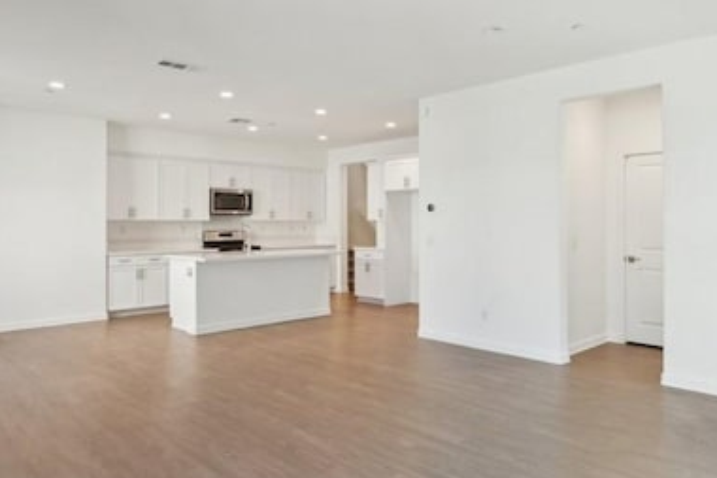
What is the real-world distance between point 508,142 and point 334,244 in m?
5.63

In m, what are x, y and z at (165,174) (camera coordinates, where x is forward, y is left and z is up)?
(8.55, 3.04, 1.01)

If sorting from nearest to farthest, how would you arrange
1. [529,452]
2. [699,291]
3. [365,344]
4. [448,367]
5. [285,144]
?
[529,452], [699,291], [448,367], [365,344], [285,144]

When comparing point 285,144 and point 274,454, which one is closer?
point 274,454

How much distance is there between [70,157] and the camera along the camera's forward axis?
23.8ft

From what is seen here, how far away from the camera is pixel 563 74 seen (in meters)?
4.96

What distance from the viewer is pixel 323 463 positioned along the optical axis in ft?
9.86

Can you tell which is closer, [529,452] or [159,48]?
[529,452]

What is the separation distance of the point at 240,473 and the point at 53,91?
493 centimetres

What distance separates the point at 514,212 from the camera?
5.38 meters

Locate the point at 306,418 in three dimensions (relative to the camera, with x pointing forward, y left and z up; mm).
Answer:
(3698, 351, -1228)

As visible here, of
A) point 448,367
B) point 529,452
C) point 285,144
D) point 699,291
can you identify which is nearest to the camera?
point 529,452

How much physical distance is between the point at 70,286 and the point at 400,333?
444cm

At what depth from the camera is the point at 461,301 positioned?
5.91m

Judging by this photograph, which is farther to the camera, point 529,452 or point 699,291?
point 699,291

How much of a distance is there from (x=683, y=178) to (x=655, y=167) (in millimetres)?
1666

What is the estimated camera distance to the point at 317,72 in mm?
5157

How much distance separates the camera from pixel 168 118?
7493 mm

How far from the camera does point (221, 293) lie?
6736 mm

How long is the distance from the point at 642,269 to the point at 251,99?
4817 millimetres

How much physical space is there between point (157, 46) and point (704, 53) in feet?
14.3

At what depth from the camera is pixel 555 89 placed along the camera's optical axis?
5.02m

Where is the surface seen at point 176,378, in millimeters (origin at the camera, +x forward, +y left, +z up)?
(4667, 1558, -1199)
